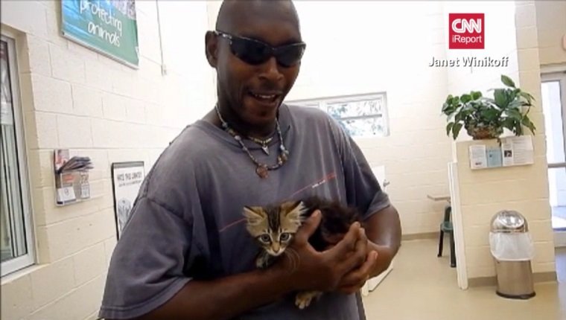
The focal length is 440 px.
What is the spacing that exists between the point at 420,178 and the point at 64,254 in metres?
5.51

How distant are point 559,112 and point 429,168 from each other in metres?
1.90

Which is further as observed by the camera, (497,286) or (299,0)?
(299,0)

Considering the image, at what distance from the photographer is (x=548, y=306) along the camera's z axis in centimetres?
365

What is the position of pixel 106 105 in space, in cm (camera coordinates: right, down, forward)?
(-124, -39, 311)

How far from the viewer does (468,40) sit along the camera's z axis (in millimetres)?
5582

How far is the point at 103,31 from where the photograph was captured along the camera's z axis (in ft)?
10.2

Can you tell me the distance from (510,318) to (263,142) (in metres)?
3.42

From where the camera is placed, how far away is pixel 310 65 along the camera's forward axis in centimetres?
697

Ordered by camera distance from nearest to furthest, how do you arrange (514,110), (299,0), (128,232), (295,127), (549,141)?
1. (128,232)
2. (295,127)
3. (514,110)
4. (549,141)
5. (299,0)

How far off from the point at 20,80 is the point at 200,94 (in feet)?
11.3

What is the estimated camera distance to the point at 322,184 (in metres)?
1.01

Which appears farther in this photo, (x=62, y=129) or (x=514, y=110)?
(x=514, y=110)

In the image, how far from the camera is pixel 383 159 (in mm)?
6879

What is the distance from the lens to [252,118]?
0.95 metres

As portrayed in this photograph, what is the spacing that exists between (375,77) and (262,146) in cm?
623

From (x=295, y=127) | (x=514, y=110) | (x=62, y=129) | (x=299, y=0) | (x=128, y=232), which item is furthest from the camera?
(x=299, y=0)

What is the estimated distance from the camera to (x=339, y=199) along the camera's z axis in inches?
41.1

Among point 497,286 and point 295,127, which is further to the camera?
point 497,286

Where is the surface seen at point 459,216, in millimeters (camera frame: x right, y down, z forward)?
(1733, 551, 4320)

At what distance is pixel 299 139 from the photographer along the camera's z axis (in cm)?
102

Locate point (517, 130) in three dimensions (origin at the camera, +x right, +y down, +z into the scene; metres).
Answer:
(2.21, -0.28, 4.16)

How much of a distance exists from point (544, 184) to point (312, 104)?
3.73 m
